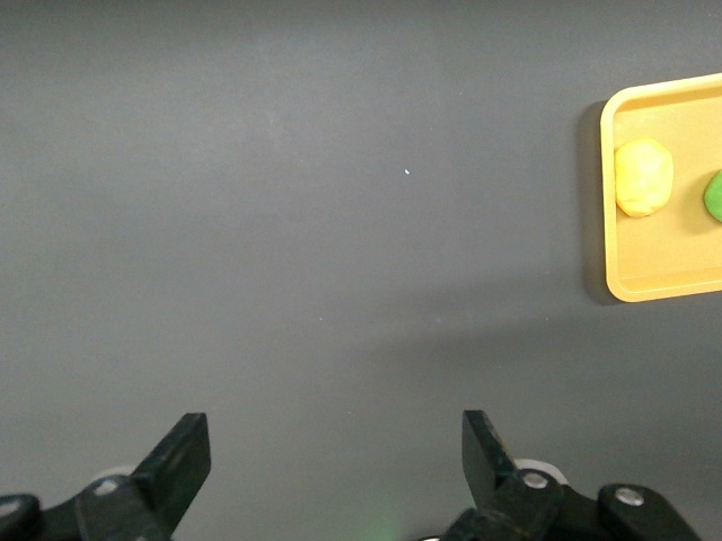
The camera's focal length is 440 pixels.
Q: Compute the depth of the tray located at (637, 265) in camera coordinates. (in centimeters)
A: Its depth is about 57.7 cm.
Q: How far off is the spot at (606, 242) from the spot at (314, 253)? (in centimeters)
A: About 37.4 cm apart.
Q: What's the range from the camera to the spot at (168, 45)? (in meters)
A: I'd estimate 0.532 m.
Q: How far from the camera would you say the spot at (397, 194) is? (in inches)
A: The camera is 22.3 in from the spot at (397, 194).
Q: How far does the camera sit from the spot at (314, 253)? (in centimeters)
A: Maybe 58.2 cm.
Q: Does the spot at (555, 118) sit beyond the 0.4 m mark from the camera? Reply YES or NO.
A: YES
